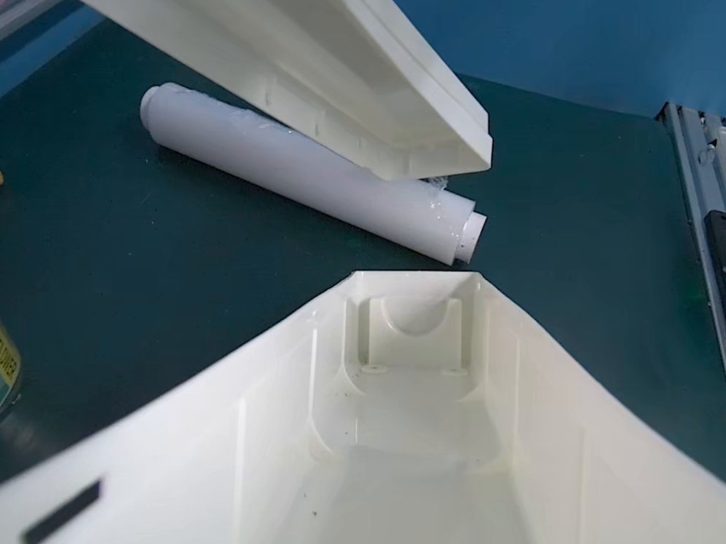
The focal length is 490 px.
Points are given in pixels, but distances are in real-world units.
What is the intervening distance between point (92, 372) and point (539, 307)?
0.335 metres

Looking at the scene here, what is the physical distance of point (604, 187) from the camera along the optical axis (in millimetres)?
509

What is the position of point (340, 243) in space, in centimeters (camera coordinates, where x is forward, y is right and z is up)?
(42.0, -1.8, 2.1)

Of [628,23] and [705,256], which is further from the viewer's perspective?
[628,23]

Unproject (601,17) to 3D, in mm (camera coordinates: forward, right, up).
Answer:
(573, 280, 278)

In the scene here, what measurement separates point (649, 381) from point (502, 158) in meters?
0.253

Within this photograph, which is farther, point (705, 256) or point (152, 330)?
point (705, 256)

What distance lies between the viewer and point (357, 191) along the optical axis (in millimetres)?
402

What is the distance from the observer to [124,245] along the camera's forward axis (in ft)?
1.297

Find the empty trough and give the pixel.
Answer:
[411,470]

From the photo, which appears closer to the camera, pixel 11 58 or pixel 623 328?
pixel 623 328

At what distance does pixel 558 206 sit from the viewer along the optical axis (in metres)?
0.481

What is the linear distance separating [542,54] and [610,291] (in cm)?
32.8

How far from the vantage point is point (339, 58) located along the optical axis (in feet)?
0.836

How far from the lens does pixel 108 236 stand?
39.9cm

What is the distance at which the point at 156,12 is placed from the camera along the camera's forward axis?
21.5 cm

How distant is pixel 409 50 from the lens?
0.752 ft
